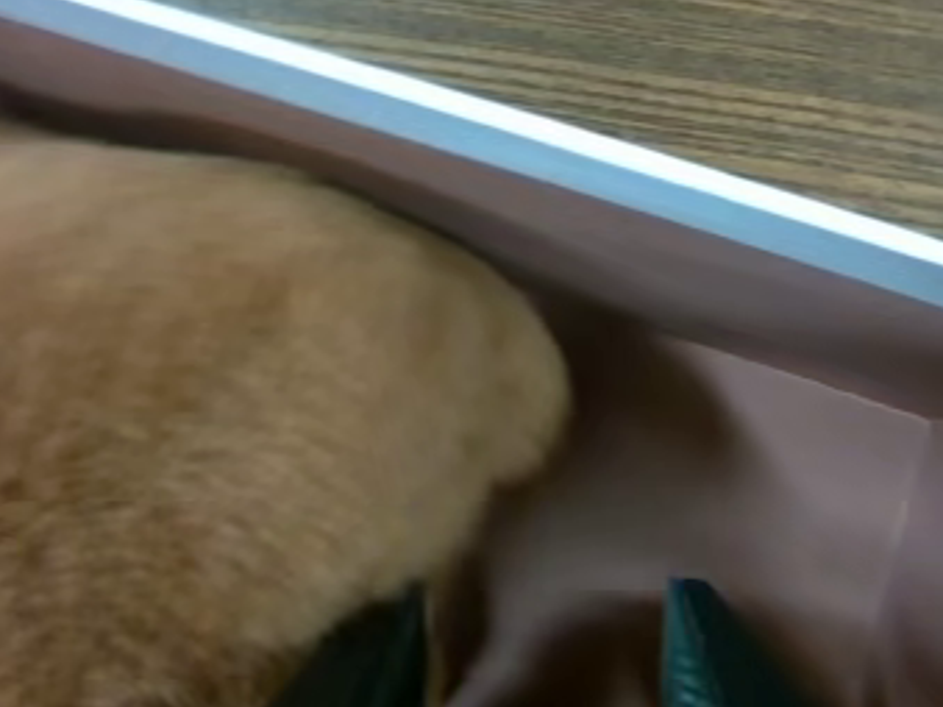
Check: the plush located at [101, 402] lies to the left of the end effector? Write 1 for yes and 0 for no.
1

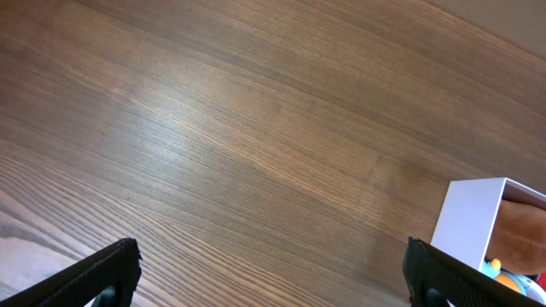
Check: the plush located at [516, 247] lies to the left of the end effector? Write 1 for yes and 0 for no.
0

